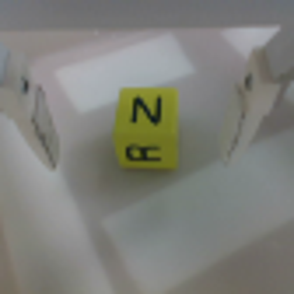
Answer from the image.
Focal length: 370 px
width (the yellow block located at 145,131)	3cm.
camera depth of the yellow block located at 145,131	19cm.
